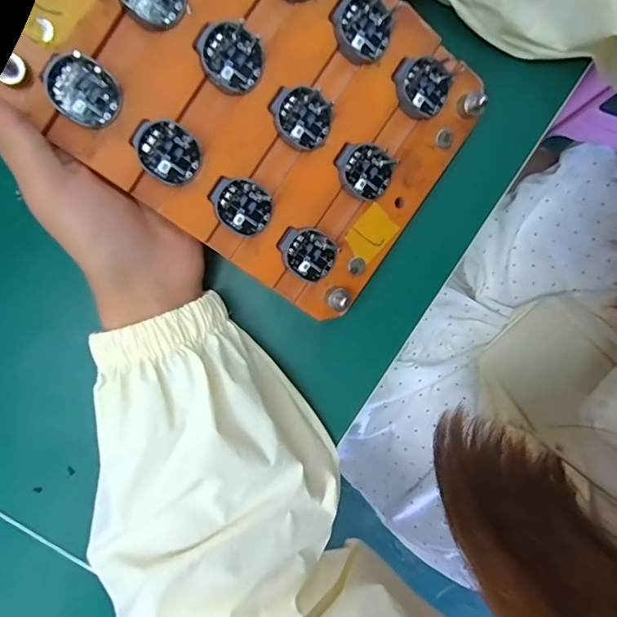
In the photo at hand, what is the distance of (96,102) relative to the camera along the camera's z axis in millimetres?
193

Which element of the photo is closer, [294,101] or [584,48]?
[294,101]

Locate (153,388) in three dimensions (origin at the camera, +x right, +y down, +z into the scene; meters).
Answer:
(-0.071, 0.036, 0.208)

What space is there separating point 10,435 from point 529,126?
351mm

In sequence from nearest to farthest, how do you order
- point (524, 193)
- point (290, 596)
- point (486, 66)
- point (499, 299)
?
1. point (290, 596)
2. point (486, 66)
3. point (524, 193)
4. point (499, 299)

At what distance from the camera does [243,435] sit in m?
0.215

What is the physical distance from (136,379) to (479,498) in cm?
15.4

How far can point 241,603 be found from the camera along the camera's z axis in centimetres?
21.0

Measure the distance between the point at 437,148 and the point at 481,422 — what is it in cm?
16.4

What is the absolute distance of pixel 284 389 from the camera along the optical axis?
0.248 meters

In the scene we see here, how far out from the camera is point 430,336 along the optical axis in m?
0.394

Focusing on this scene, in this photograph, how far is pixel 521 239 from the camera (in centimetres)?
39.6

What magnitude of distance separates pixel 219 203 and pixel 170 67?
0.061 metres

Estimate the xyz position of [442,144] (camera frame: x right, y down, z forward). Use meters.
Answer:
(0.070, -0.086, 0.238)

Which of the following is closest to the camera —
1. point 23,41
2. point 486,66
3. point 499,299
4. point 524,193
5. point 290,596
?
point 23,41

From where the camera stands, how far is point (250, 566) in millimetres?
218

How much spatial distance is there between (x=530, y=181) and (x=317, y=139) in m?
0.239

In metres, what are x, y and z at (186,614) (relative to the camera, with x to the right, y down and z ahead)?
(-0.055, 0.137, 0.203)

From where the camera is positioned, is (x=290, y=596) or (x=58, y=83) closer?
(x=58, y=83)

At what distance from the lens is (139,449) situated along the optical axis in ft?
0.675

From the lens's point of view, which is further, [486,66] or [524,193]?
[524,193]

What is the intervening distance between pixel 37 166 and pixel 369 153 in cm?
14.8

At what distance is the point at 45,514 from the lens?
0.854 ft
